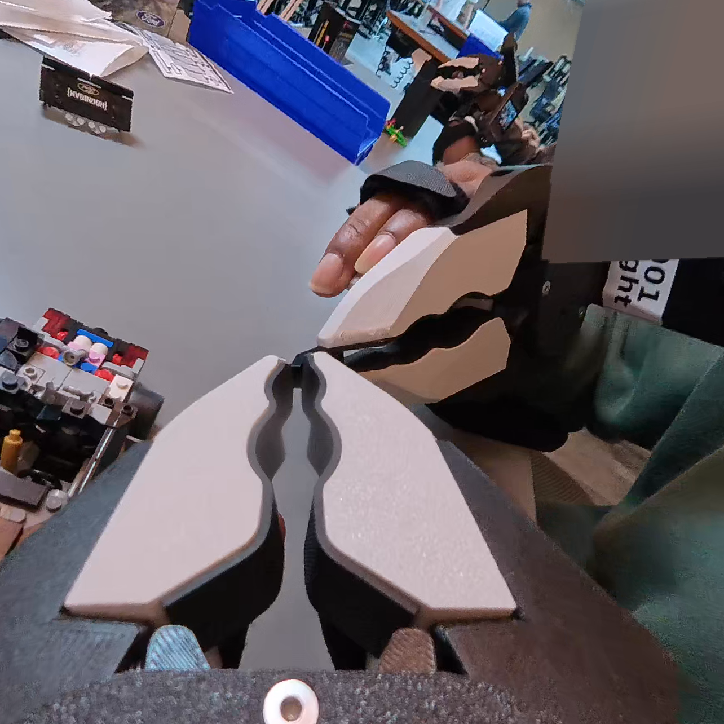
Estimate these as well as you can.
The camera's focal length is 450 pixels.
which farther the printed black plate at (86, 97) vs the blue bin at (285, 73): The blue bin.
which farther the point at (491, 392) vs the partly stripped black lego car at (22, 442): The point at (491, 392).
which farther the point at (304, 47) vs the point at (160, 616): The point at (304, 47).
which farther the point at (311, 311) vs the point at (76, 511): The point at (311, 311).
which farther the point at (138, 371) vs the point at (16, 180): The point at (16, 180).
